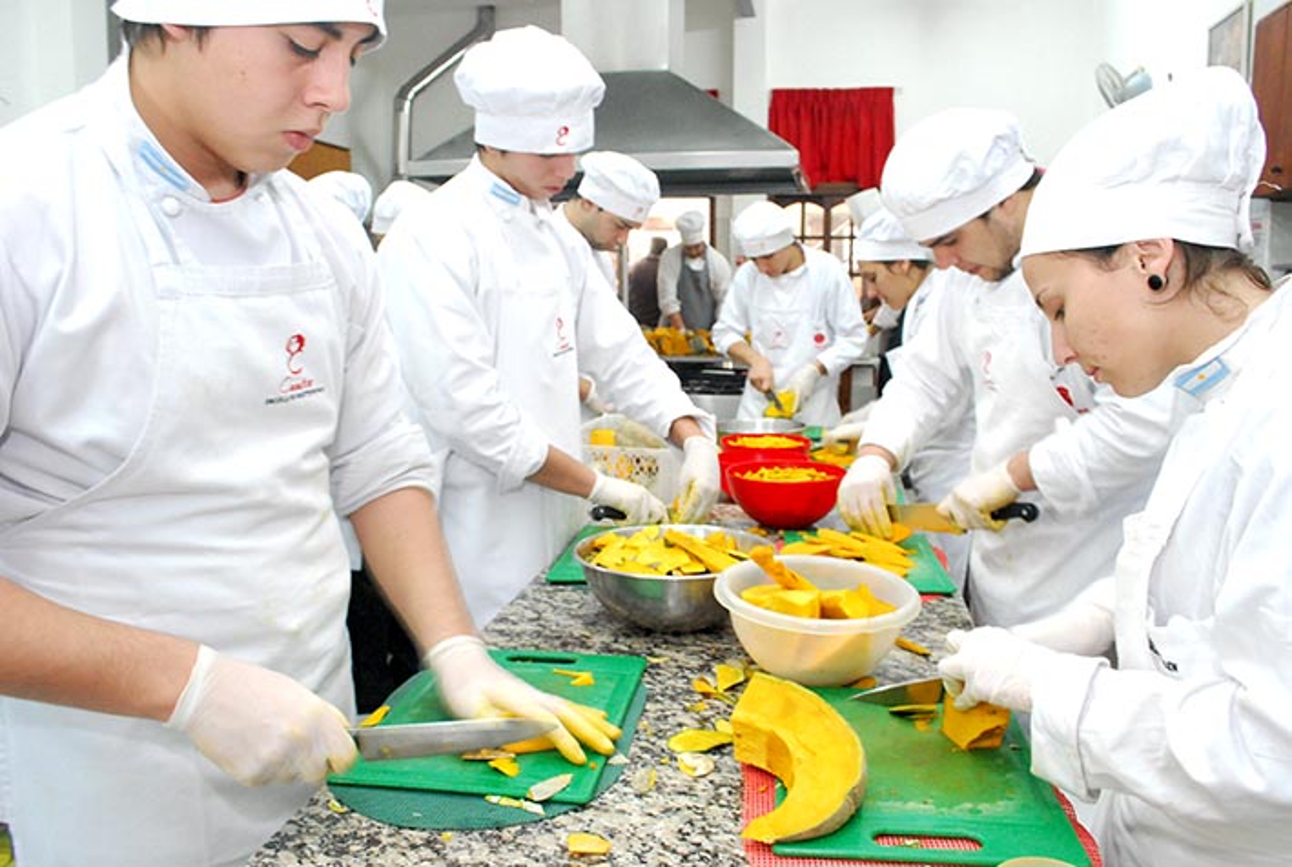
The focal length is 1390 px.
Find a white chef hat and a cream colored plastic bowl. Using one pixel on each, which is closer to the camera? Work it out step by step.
White chef hat: at (1156, 170), depth ≈ 149.0 cm
Cream colored plastic bowl: at (817, 636), depth ≈ 165.2 cm
Depths: 149.0 < 165.2
Closer: white chef hat
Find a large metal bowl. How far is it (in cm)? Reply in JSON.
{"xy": [660, 589], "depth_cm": 184.6}
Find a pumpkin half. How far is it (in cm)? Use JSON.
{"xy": [799, 758], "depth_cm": 147.8}
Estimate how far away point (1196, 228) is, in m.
1.483
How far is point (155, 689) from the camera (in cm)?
140.3
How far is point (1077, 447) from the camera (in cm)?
227.5
